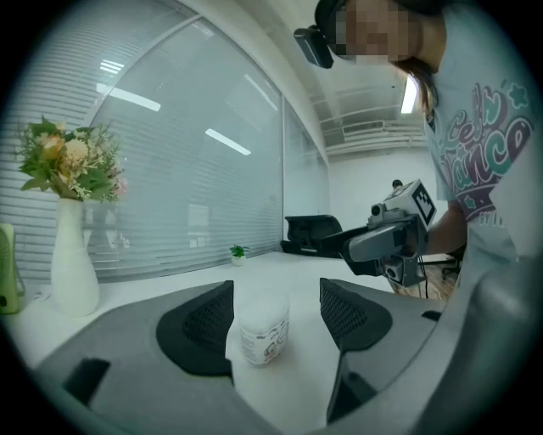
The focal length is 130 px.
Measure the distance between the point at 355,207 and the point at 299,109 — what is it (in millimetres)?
2230

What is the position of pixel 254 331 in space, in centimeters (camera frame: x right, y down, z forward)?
(-2.2, 11.9, 10.7)

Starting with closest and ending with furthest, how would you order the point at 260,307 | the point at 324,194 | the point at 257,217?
1. the point at 260,307
2. the point at 257,217
3. the point at 324,194

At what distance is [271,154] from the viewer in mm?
861

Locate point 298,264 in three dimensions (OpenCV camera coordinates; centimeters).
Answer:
(10.1, 20.4, 53.9)

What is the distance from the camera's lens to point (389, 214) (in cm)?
15.5

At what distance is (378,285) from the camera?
0.900 ft

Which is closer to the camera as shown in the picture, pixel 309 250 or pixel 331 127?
pixel 309 250

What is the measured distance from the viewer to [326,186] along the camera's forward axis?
8.199 feet

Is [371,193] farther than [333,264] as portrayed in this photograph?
Yes

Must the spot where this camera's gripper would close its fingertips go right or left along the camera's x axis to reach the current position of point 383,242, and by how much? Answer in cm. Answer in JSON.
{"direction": "right", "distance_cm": 10.3}

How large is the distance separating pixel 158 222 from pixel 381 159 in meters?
3.766

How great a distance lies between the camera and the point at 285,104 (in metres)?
1.109

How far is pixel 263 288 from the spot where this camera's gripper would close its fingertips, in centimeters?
25.2

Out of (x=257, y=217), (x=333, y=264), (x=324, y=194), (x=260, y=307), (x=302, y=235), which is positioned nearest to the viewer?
(x=260, y=307)

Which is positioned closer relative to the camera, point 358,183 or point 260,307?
point 260,307

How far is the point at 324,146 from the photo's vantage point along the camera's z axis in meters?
2.672

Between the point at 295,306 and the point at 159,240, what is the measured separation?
44.1 cm

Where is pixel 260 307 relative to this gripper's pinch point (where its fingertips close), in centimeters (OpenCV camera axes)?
(-2.7, 5.6, 2.8)

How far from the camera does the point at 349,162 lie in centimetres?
272.7

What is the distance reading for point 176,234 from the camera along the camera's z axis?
1.240 ft

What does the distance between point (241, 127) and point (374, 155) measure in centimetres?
329.2

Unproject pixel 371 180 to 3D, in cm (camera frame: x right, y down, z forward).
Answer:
(216.5, -85.0, 243.8)

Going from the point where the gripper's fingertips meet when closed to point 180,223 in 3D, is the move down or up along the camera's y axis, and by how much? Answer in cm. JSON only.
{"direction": "up", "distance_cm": 3.6}

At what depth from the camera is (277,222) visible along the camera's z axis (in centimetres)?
91.9

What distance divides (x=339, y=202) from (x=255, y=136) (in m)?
2.595

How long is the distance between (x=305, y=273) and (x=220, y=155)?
0.613m
